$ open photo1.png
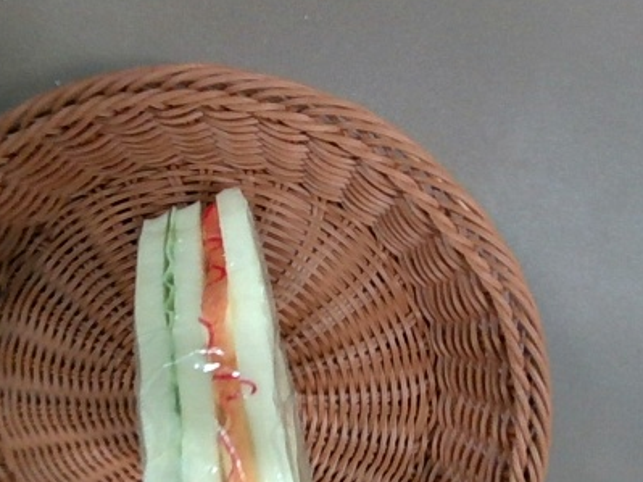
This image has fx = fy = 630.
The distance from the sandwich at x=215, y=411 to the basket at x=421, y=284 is 0.118 meters.
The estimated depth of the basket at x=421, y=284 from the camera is 0.282 meters.
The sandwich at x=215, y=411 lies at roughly 0.204 meters from the camera.
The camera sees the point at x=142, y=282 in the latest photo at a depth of 0.241 meters.
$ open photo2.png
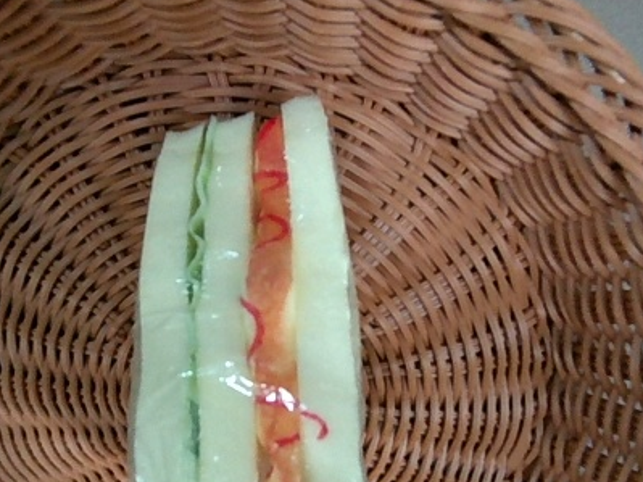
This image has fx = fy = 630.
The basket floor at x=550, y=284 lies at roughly 0.201 meters from the camera.
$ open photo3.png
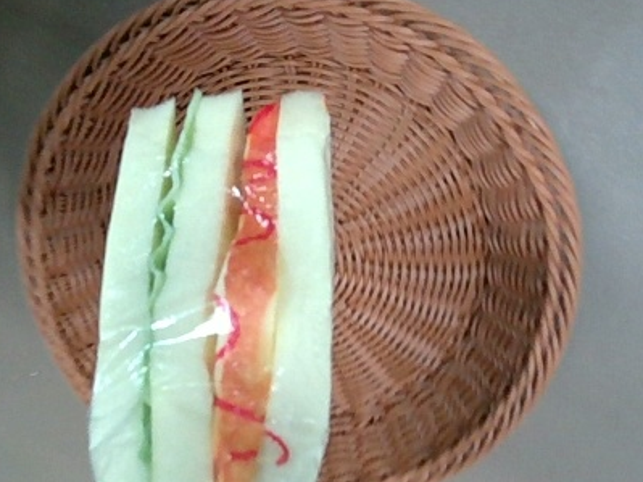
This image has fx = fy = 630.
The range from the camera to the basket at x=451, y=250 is 0.346 meters.
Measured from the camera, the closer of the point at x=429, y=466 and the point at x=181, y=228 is the point at x=181, y=228.
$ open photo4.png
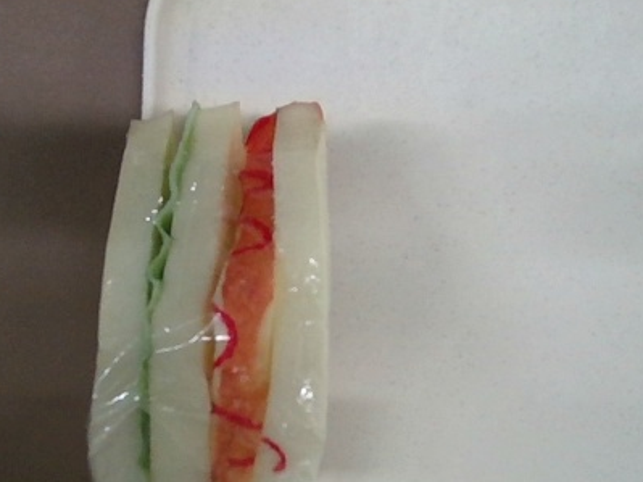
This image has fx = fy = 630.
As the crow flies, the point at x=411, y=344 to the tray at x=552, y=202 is 0.063 meters.
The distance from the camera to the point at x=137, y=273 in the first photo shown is 0.246 meters.
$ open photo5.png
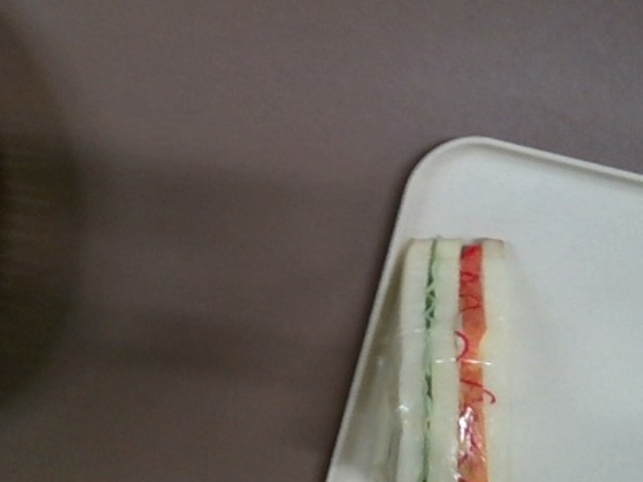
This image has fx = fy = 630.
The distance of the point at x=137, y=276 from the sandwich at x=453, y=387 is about 0.180 meters.
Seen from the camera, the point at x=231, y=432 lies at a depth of 0.355 meters.
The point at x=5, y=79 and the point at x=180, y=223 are 0.118 meters apart.
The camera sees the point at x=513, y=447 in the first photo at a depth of 0.254 meters.
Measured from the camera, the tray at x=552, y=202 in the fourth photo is 0.198 meters away.
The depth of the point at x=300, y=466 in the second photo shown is 0.123 meters.
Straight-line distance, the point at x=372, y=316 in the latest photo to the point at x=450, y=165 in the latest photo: 0.088 meters.
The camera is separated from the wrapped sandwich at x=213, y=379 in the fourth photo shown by 0.107 meters.
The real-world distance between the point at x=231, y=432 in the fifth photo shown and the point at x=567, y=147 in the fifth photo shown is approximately 0.239 meters.
